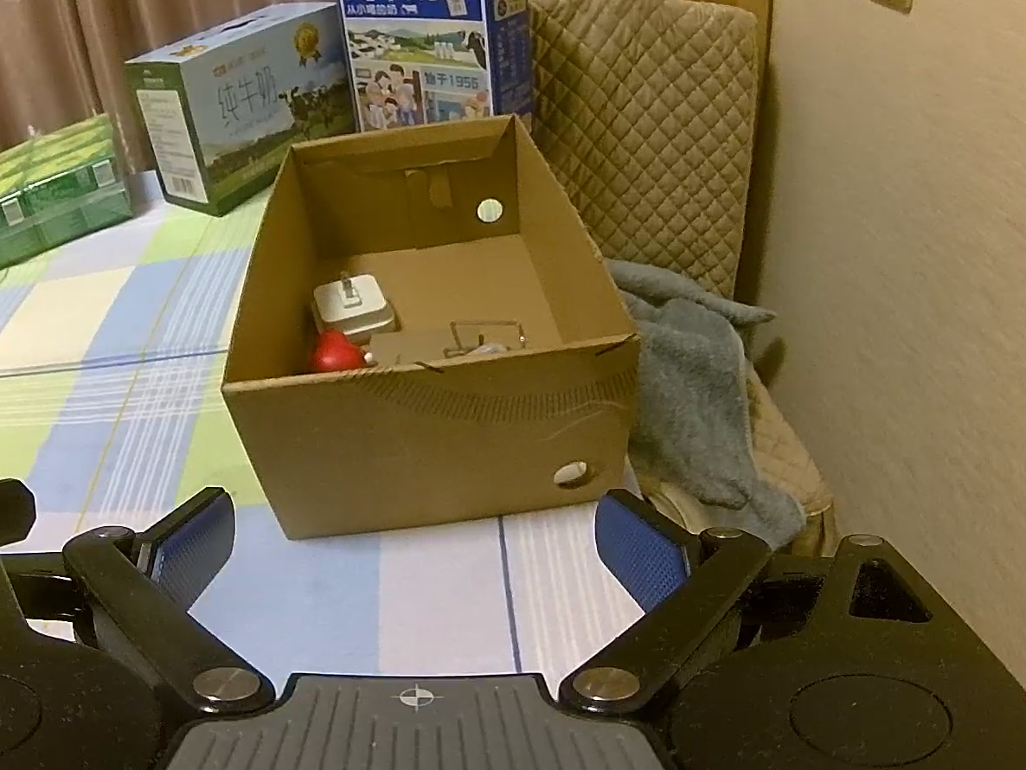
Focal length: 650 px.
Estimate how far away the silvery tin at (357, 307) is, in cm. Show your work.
Actual size: about 6.0 cm
Edge pixels: (315, 315), (389, 302)
Apparent size = sqrt((389 - 315)^2 + (315 - 302)^2) = 75 px
Depth = focal length * actual size / apparent size = 650 * 6.0 / 75 = 52.0 cm
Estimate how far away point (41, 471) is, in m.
0.450
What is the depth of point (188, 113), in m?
0.659
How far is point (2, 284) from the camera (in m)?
0.696
